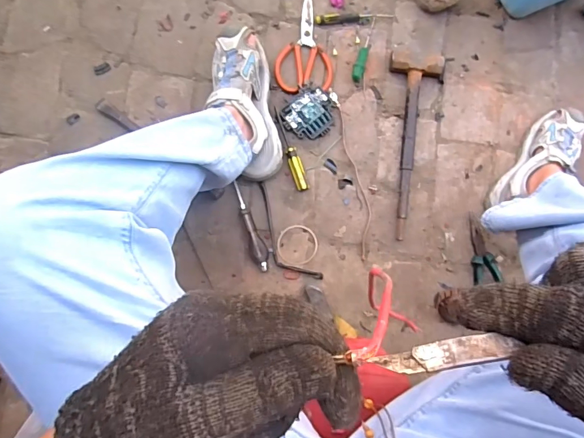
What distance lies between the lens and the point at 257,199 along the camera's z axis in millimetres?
788

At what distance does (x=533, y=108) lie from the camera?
2.653ft

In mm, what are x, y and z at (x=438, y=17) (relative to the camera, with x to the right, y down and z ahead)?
(297, -408, 825)

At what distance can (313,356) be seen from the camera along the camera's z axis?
0.16 metres

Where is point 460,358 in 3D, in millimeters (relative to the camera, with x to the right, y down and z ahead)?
(67, 55, 163)

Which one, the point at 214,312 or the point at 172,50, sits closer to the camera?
the point at 214,312

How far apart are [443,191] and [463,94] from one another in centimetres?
20.4

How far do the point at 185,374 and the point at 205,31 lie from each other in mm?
770

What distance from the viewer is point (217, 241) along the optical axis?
794mm

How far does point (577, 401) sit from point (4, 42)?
3.230 ft

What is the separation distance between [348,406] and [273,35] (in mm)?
777

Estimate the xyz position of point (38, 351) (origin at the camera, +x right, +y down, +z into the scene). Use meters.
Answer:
(-0.207, 0.109, 0.368)

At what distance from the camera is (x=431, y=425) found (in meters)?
0.44

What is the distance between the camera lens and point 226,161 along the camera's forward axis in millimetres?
631

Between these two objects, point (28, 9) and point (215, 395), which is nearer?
point (215, 395)

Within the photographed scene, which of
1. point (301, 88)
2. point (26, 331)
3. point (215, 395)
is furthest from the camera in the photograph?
point (301, 88)

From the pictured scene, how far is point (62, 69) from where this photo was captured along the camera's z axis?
2.644 feet

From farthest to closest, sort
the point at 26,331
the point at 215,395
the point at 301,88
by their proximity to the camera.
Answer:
the point at 301,88 > the point at 26,331 > the point at 215,395

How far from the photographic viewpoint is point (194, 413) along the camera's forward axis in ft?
0.52

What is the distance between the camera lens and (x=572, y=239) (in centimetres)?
47.0

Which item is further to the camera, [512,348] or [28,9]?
[28,9]

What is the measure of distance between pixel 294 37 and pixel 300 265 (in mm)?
438

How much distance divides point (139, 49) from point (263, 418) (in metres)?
0.81
